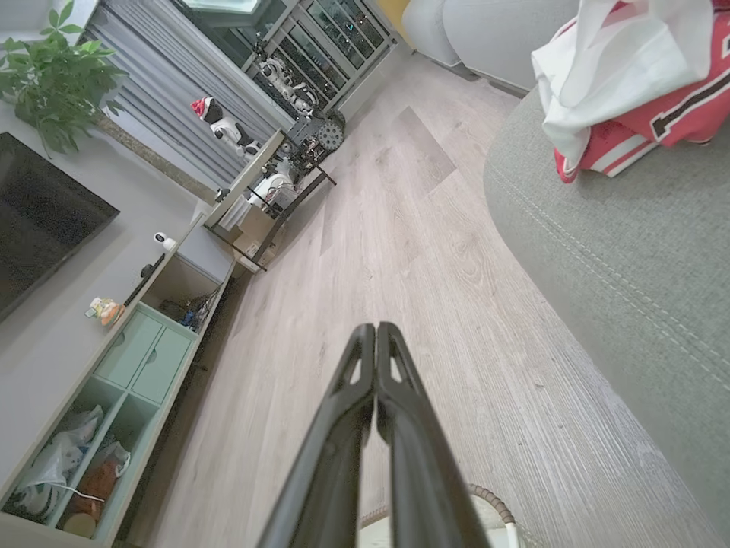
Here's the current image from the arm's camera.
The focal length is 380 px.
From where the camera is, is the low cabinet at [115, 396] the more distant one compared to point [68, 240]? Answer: no
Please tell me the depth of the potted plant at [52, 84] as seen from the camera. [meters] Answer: around 2.48 m
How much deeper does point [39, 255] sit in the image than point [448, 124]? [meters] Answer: around 0.28 m
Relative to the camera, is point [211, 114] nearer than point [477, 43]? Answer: no
